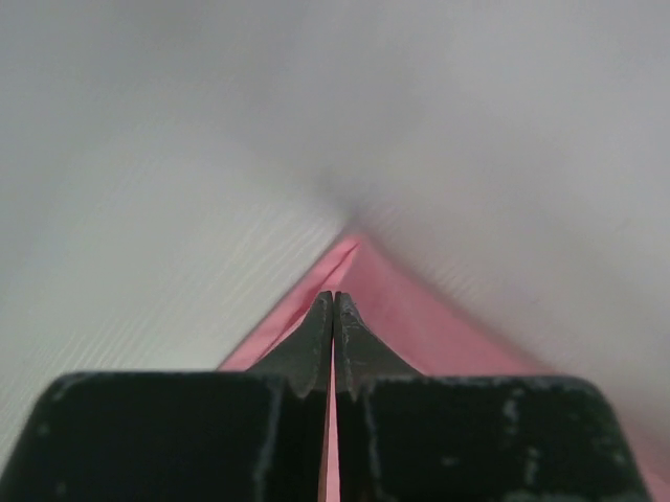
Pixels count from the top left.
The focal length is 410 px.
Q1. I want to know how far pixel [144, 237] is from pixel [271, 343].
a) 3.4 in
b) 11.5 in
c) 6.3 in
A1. a)

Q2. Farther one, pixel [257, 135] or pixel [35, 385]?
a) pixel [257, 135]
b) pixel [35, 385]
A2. b)

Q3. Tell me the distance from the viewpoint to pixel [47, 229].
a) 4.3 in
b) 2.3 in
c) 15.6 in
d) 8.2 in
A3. d)

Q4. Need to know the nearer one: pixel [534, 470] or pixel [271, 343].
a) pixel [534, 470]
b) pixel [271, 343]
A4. a)

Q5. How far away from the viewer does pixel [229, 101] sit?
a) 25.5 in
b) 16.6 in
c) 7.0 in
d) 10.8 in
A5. c)

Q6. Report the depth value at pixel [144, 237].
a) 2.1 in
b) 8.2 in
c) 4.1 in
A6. b)

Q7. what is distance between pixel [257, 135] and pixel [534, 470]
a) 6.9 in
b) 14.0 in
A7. a)

